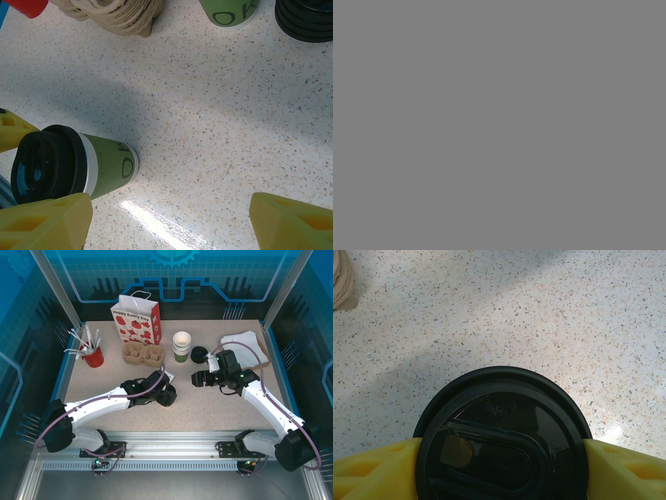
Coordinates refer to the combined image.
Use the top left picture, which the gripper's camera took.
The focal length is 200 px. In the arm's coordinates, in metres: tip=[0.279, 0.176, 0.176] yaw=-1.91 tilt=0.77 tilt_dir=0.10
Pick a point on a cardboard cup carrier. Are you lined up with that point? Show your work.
Cardboard cup carrier: at (115, 13)
Where the gripper would land, going straight down: (224, 184)
Error right in the picture ≈ -0.100 m
Error up in the picture ≈ 0.202 m
Picture right, in the arm's axes = (cos(yaw), sin(yaw)) = (cos(-1.91), sin(-1.91)) = (-0.333, -0.943)
Picture up, in the arm's axes = (-sin(yaw), cos(yaw)) = (0.943, -0.333)
Move = error right * picture right + error up * picture up = -0.100 * (-0.333, -0.943) + 0.202 * (0.943, -0.333) = (0.224, 0.027) m
Target = tip + move = (0.279, 0.176) + (0.224, 0.027) = (0.503, 0.203) m
Length of the move = sqrt(0.224^2 + 0.027^2) = 0.226 m
Lined up (within 0.02 m)? 0.226 >= 0.02, so no
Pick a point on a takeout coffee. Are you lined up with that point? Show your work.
Takeout coffee: at (73, 166)
Where the gripper would land, going straight down: (224, 184)
Error right in the picture ≈ -0.114 m
Error up in the picture ≈ 0.020 m
Picture right, in the arm's axes = (cos(yaw), sin(yaw)) = (cos(-1.91), sin(-1.91)) = (-0.333, -0.943)
Picture up, in the arm's axes = (-sin(yaw), cos(yaw)) = (0.943, -0.333)
Move = error right * picture right + error up * picture up = -0.114 * (-0.333, -0.943) + 0.020 * (0.943, -0.333) = (0.057, 0.101) m
Target = tip + move = (0.279, 0.176) + (0.057, 0.101) = (0.336, 0.277) m
Length of the move = sqrt(0.057^2 + 0.101^2) = 0.116 m
Lined up (within 0.02 m)? 0.116 >= 0.02, so no
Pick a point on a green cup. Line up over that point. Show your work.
Green cup: at (229, 13)
Where the gripper would land, going straight down: (224, 184)
Error right in the picture ≈ 0.026 m
Error up in the picture ≈ 0.191 m
Picture right, in the arm's axes = (cos(yaw), sin(yaw)) = (cos(-1.91), sin(-1.91)) = (-0.333, -0.943)
Picture up, in the arm's axes = (-sin(yaw), cos(yaw)) = (0.943, -0.333)
Move = error right * picture right + error up * picture up = 0.026 * (-0.333, -0.943) + 0.191 * (0.943, -0.333) = (0.171, -0.088) m
Target = tip + move = (0.279, 0.176) + (0.171, -0.088) = (0.450, 0.088) m
Length of the move = sqrt(0.171^2 + (-0.088)^2) = 0.192 m
Lined up to begin with (within 0.02 m)? 0.192 >= 0.02, so no
